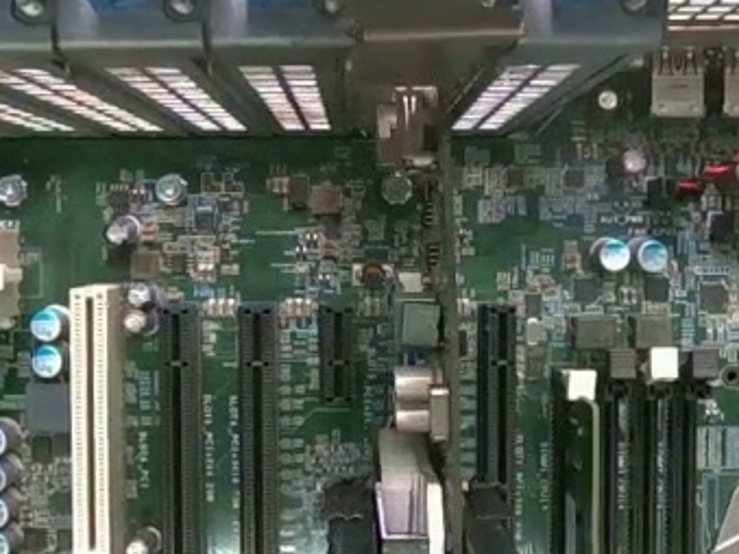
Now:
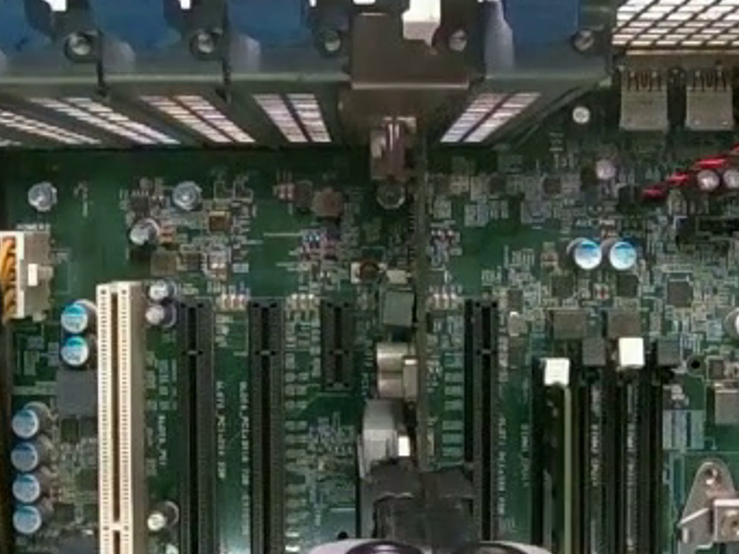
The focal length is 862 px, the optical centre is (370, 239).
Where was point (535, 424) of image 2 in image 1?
[556, 441]
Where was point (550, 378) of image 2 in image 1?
[574, 392]
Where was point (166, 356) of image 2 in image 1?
[148, 367]
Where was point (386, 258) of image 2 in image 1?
[392, 259]
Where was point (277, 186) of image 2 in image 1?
[271, 179]
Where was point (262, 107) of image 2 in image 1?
[251, 84]
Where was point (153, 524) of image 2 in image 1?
[133, 553]
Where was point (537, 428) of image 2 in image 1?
[558, 446]
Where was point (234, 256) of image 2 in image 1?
[223, 256]
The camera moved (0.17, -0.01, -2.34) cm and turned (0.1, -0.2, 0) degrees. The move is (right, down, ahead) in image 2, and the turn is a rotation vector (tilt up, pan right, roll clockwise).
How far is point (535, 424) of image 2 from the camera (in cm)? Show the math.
Match in image 1: (556, 441)
Lens distortion: small
Without the rotation = (556, 441) rotated by (-0.1, 0.2, 0) degrees = (559, 443)
Parallax in x = 559 − 535 = 24 px
Pixels from centre = 559 − 370 = 189 px
Depth = (focal length × move right − pixels from centre × move ahead) / parallax = (862 × 0.17 − 189 × (-2.34)) / 24 = (146.54 − (-442.26)) / 24 = 588.8 / 24 = 24.5 cm
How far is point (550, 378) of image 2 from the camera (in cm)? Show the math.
Match in image 1: (574, 392)
Lens distortion: small
Without the rotation = (574, 392) rotated by (-0.1, 0.2, 0) degrees = (577, 394)
Parallax in x = 577 − 550 = 27 px
Pixels from centre = 577 − 370 = 207 px
Depth = (focal length × move right − pixels from centre × move ahead) / parallax = (862 × 0.17 − 207 × (-2.34)) / 27 = (146.54 − (-484.38)) / 27 = 630.92 / 27 = 23.4 cm
